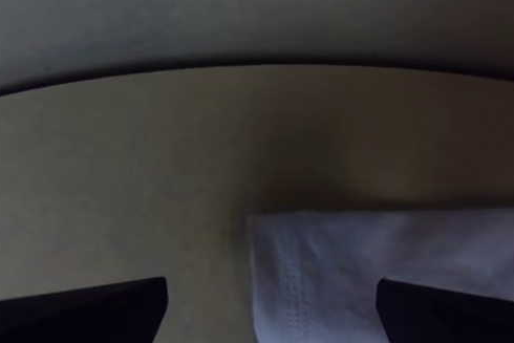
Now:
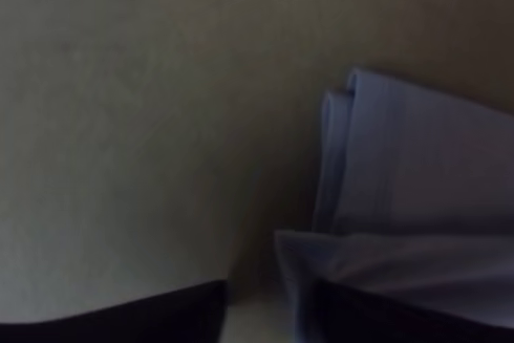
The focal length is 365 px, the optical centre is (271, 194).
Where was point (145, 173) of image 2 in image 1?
out of view
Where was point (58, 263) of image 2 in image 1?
out of view
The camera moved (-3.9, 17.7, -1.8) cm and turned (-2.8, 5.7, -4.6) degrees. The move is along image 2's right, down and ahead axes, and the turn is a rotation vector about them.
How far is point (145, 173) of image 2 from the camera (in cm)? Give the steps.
In image 1: out of view, so can't triangulate
Depth: about 12.7 cm
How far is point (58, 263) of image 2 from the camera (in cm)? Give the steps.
In image 1: out of view, so can't triangulate
Depth: about 11.9 cm
